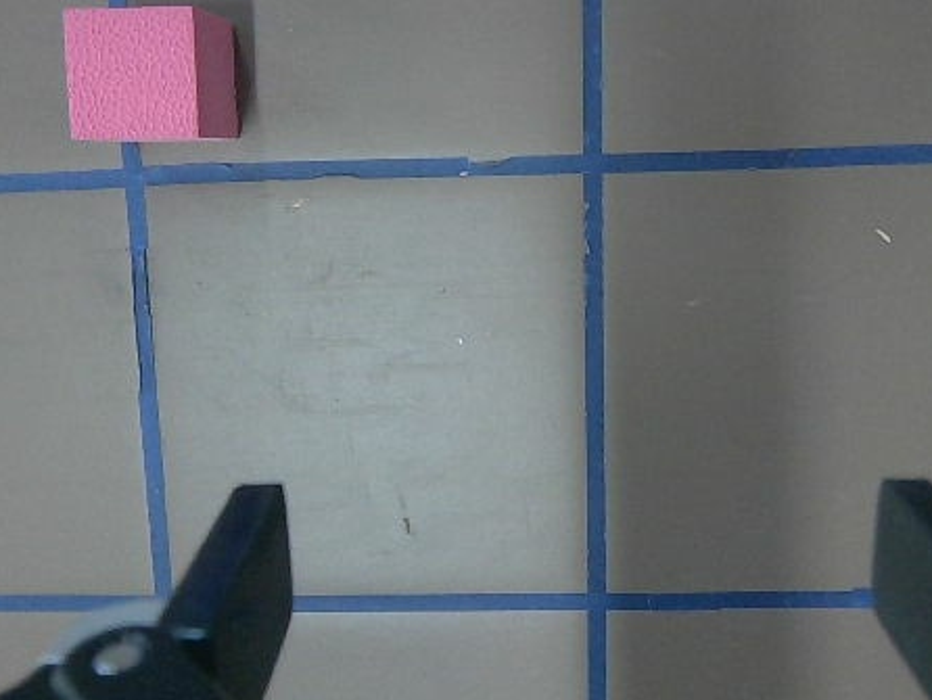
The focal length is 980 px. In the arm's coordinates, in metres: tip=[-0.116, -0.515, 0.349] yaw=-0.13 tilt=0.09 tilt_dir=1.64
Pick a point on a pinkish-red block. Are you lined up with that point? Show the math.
Pinkish-red block: pixel (147, 74)
Spot straight below the gripper: (561, 257)
Gap right in the picture ≈ -0.187 m
Gap up in the picture ≈ 0.094 m
Picture right, in the arm's axes = (cos(yaw), sin(yaw)) = (cos(-0.13), sin(-0.13)) = (0.992, -0.130)
Picture up, in the arm's axes = (-sin(yaw), cos(yaw)) = (0.130, 0.992)
Move = gap right × picture right + gap up × picture up = -0.187 × (0.992, -0.130) + 0.094 × (0.130, 0.992) = (-0.173, 0.118) m
New position = tip + move = (-0.116, -0.515) + (-0.173, 0.118) = (-0.289, -0.397) m
Length of the move = √((-0.173)² + 0.118²) = 0.209 m
Lined up (within 0.02 m)? 0.209 ≥ 0.02, so no
